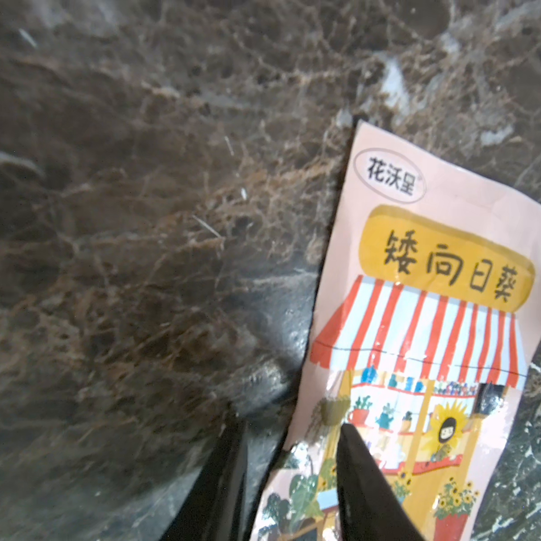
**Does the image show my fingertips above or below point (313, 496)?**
above

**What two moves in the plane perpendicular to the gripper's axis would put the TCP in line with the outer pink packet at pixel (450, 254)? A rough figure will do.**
6 centimeters to the right, then 4 centimeters up

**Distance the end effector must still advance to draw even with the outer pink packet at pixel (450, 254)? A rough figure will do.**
4 centimeters

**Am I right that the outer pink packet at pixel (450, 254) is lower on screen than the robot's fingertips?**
no

